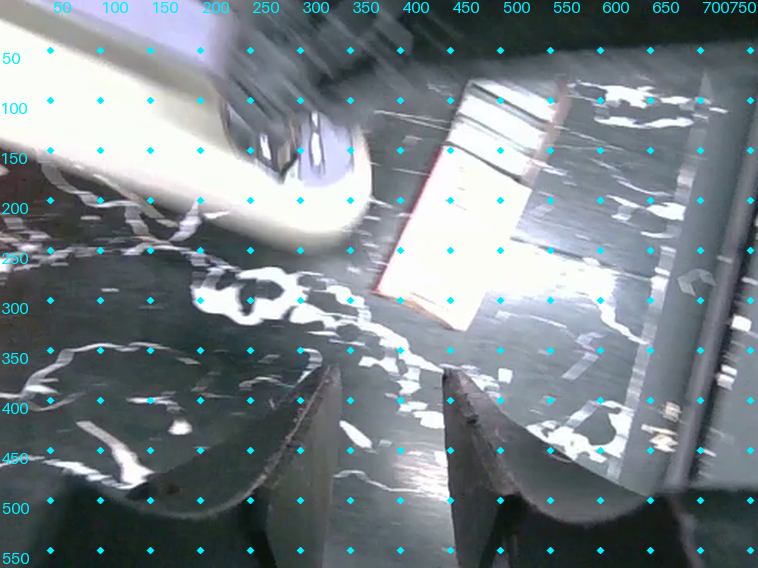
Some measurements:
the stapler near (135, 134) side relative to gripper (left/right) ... Left.
